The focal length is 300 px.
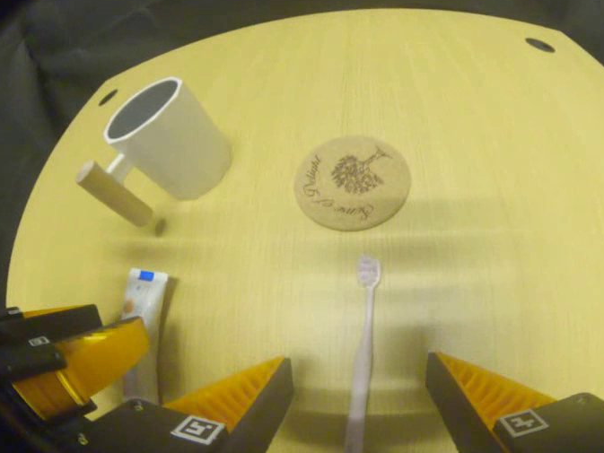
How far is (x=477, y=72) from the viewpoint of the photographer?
25.6 centimetres

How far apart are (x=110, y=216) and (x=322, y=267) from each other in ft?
0.927

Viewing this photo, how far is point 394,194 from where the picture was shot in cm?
21.8

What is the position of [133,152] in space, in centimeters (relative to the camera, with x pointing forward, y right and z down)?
(18.4, -13.0, -6.1)

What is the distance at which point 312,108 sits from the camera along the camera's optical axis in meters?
0.285

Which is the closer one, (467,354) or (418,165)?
(467,354)

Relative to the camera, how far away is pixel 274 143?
27.4 cm

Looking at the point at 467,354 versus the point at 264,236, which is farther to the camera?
the point at 264,236

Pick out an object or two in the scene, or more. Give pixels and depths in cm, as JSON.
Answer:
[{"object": "pale pink toothbrush", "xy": [362, 361], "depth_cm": 16.7}, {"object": "cup", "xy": [170, 137], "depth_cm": 19.2}, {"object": "round cork coaster", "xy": [353, 184], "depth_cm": 23.1}, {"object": "toothpaste", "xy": [144, 298], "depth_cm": 22.2}, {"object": "desktop", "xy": [545, 241], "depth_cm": 16.5}]

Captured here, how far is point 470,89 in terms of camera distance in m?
0.246

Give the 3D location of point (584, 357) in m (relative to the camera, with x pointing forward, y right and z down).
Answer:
(0.115, 0.211, 0.119)

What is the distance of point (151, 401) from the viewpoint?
179 mm

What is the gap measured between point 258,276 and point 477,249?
16.7cm

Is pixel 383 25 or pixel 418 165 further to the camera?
pixel 383 25

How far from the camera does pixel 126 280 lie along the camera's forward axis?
0.839 feet

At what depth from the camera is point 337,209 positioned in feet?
0.735

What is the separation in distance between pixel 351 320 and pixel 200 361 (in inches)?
5.16

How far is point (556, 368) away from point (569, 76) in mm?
429
